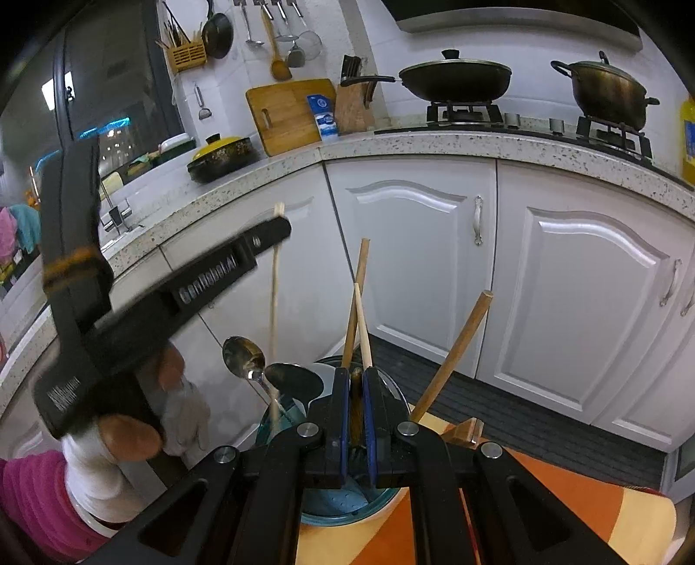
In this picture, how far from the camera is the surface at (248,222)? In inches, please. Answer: Roughly 21.7 inches.
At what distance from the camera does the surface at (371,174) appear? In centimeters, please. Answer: Its depth is about 57.7 centimeters.
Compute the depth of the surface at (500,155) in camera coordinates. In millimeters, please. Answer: 344 millimeters, roughly.
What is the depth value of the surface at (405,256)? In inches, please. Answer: Roughly 26.9 inches.
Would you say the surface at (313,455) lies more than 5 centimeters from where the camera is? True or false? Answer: true
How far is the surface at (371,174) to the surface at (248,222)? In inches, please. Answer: About 12.1 inches.
